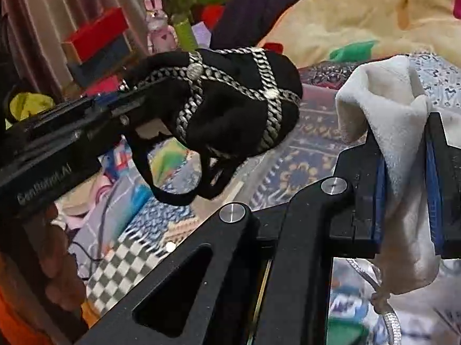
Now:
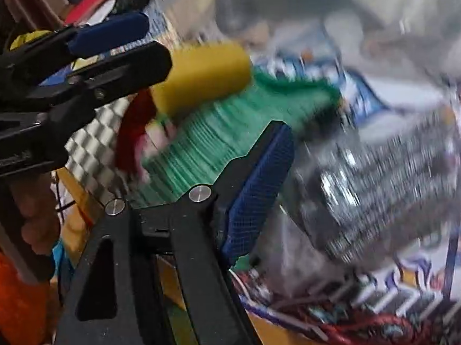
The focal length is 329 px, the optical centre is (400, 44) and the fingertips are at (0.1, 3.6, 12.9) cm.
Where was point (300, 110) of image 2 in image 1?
[339, 344]
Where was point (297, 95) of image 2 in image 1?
[334, 329]
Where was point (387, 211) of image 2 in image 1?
out of view
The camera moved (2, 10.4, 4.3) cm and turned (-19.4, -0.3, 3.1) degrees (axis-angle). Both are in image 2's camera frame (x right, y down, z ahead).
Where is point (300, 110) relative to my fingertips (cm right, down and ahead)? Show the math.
In image 1: (339, 344)
Lens distortion: too large to triangulate
Depth by eye ≈ 15.7 cm
Right of the camera ≈ -5.0 cm
Down from the camera ≈ 3.3 cm
From the fingertips = (right, down, depth) − fingertips = (-5.0, 3.3, 15.7) − (0.1, 3.6, 12.9) = (-5.1, -0.3, 2.8) cm
Between the fingers? no
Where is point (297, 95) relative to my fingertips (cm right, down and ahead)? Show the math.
In image 1: (334, 329)
Lens distortion: too large to triangulate
Depth by eye ≈ 16.9 cm
Right of the camera ≈ -5.5 cm
Down from the camera ≈ 2.7 cm
From the fingertips = (right, down, depth) − fingertips = (-5.5, 2.7, 16.9) − (0.1, 3.6, 12.9) = (-5.6, -0.9, 4.0) cm
Between the fingers? no
